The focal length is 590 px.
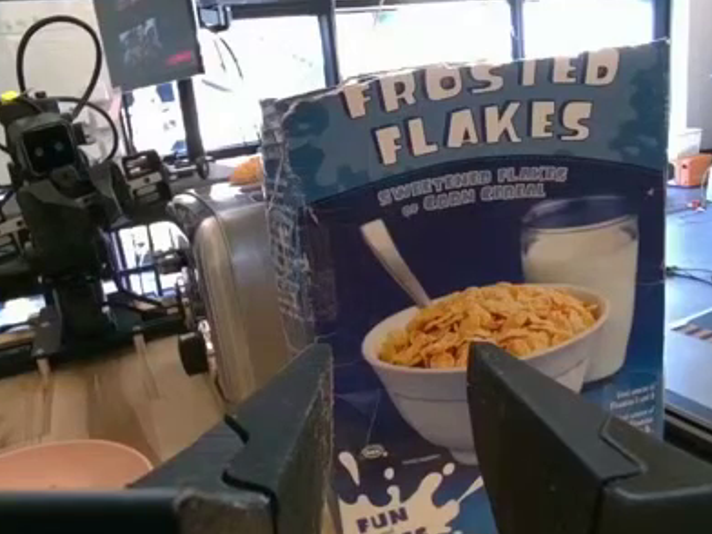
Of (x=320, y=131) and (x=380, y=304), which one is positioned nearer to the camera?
(x=320, y=131)

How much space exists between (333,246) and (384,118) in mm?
62

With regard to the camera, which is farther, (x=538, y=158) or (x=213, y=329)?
(x=213, y=329)

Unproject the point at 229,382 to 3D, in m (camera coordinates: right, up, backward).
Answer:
(-0.103, -0.094, -0.477)

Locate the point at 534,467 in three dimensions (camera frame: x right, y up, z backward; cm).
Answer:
(2.3, -2.6, -7.6)

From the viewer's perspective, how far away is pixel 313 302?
28.0cm

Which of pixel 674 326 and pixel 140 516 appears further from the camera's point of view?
pixel 674 326

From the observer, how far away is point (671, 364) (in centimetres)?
235.4

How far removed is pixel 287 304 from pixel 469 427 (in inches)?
4.54

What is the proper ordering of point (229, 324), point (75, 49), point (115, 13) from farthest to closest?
point (75, 49) > point (115, 13) > point (229, 324)

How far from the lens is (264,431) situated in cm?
7.1

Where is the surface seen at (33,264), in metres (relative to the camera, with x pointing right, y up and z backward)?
(-0.364, 0.003, -0.655)

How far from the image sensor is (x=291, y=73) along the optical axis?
3.53 meters

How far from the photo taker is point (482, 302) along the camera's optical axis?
297mm

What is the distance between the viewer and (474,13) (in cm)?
376.0

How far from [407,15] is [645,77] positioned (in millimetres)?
3664

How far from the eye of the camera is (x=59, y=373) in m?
0.67

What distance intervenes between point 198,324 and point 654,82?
38.9cm

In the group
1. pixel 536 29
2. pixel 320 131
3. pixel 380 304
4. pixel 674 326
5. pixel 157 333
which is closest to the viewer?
pixel 320 131

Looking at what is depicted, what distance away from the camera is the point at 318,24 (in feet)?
11.54

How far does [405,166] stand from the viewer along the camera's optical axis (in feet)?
0.89

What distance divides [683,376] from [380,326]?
233.5 cm

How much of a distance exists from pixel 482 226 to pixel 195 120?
99.2 cm
